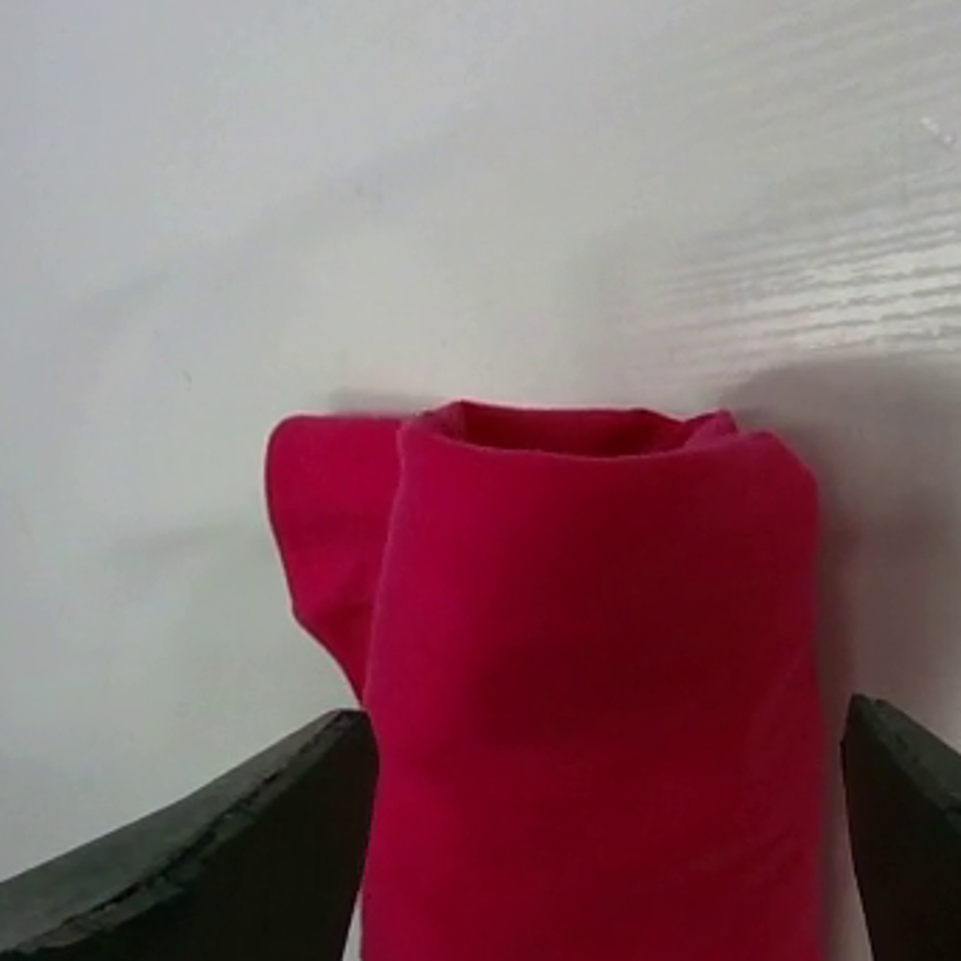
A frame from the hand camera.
Along the tool axis, the red cloth near column 563, row 602 sits beyond the tool tip by 39 mm.
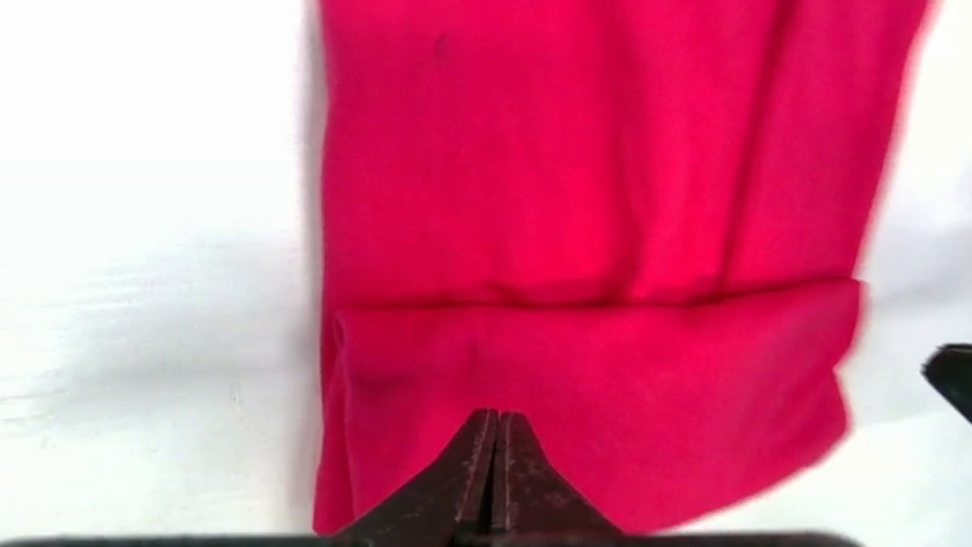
Along the tool axis, the red cloth near column 604, row 164 sits beyond the tool tip by 79 mm.
